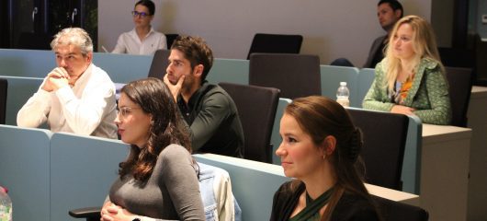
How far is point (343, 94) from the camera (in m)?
8.126
